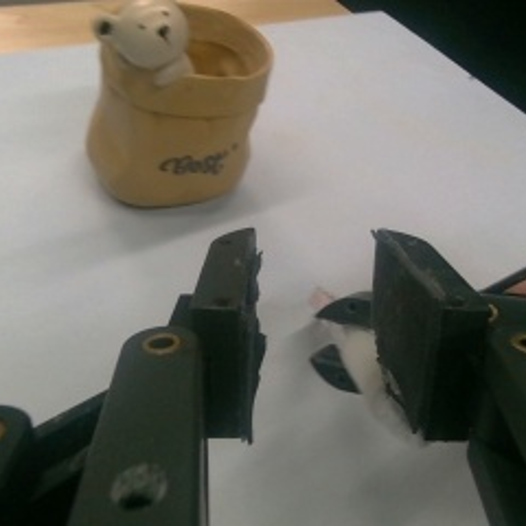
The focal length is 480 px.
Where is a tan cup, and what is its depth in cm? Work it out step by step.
Location: (169, 150)
Edges: (102, 95), (252, 119)
Apparent size = sqrt((252 - 102)^2 + (119 - 95)^2) = 152 px
True size ≈ 6.8 cm
Distance = focal length * true size / apparent size = 480 * 6.8 / 152 = 21.5 cm
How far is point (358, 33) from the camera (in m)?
0.465
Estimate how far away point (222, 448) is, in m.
0.181
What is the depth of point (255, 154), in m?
0.301
